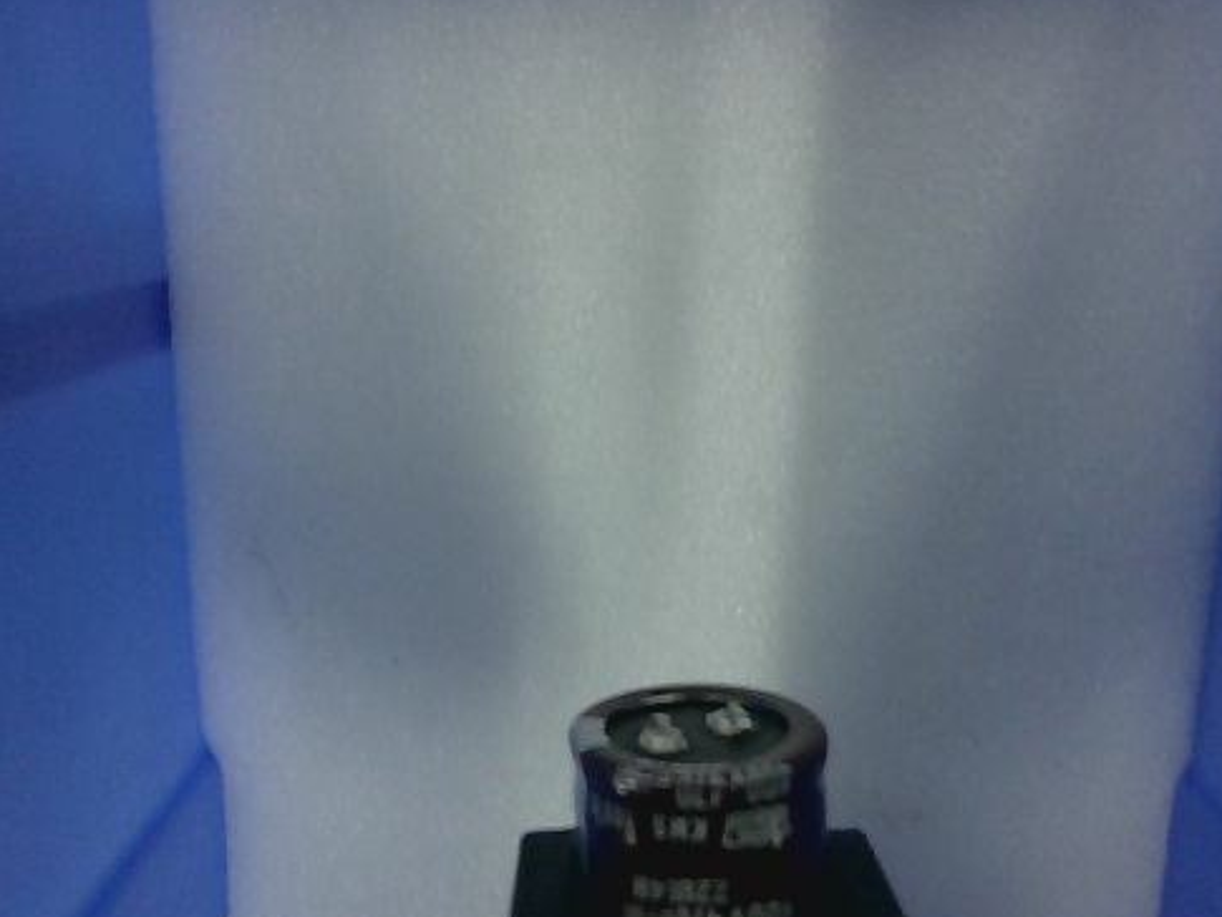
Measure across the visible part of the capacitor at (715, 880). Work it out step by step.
True size ≈ 2.7 cm
Edge pixels: (583, 880), (820, 880)
Apparent size = 820 − 583 = 237 px
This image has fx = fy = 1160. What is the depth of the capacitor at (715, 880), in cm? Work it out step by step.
Depth = focal length × true size ÷ apparent size = 1160 × 2.7 ÷ 237 = 13.2 cm
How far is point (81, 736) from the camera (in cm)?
17.8
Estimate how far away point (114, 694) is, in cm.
18.9
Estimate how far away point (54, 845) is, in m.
0.17
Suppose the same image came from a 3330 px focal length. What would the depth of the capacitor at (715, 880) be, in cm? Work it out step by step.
Depth = focal length × true size ÷ apparent size = 3330 × 2.7 ÷ 237 = 37.9 cm
